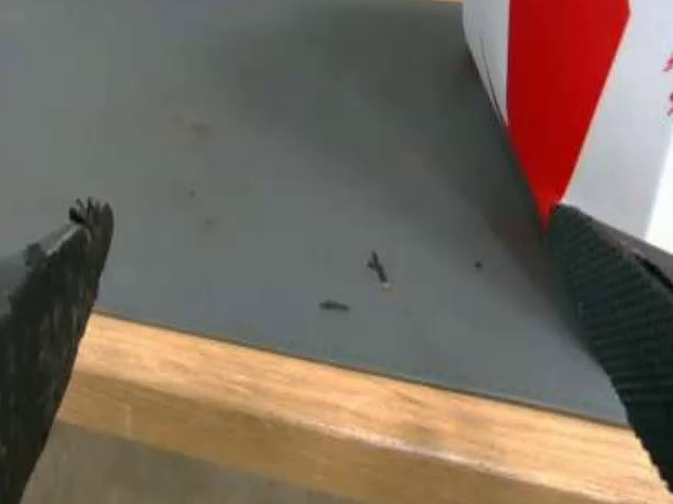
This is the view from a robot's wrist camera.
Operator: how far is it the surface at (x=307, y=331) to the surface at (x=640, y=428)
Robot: 11 cm
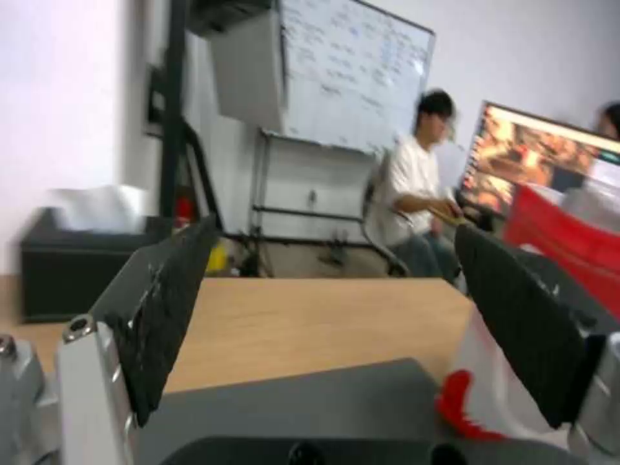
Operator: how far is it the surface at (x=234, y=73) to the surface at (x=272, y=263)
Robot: 150 cm
